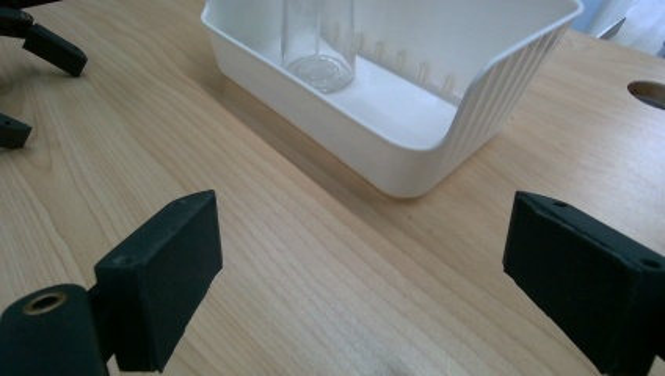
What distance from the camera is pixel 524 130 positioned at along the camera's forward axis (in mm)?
257

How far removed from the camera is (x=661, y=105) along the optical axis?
301 mm

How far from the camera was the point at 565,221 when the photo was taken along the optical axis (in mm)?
76

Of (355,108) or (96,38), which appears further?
(96,38)

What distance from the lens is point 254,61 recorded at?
225 mm

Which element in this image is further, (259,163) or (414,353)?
(259,163)

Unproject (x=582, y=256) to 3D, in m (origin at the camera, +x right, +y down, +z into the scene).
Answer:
(0.053, 0.014, 0.071)

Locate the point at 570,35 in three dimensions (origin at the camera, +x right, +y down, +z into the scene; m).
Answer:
(0.266, -0.171, 0.375)

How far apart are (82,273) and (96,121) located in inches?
5.27

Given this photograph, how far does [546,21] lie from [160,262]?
0.25 meters

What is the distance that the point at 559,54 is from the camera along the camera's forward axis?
34.4cm

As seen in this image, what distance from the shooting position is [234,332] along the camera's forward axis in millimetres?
154

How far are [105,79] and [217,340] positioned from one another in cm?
25.9

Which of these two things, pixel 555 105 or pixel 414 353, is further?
pixel 555 105

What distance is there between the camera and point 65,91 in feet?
0.92

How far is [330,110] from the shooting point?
18.9 cm

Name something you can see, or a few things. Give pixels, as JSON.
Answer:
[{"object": "white tub", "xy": [439, 137]}]

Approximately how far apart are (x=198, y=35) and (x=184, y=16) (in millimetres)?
55
